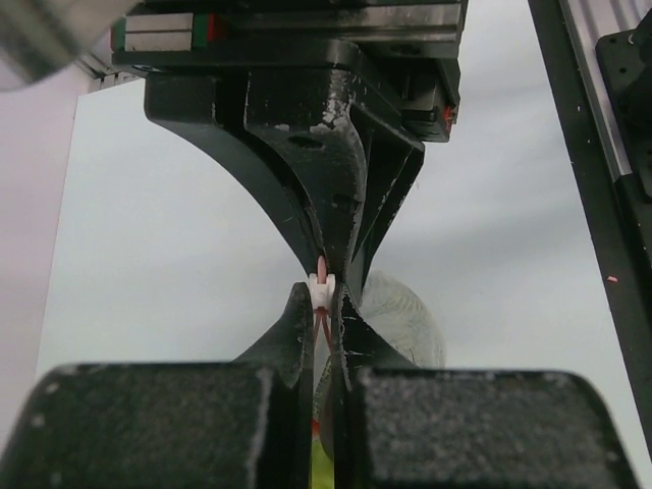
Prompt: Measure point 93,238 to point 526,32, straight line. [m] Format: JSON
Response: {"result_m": 0.640}

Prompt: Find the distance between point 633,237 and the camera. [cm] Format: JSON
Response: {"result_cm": 39.2}

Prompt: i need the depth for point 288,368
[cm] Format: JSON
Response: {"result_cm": 7.5}

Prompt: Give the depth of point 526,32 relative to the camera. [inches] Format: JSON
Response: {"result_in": 19.2}

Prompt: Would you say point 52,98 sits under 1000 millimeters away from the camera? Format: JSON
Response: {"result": true}

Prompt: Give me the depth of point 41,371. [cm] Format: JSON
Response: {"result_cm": 52.6}

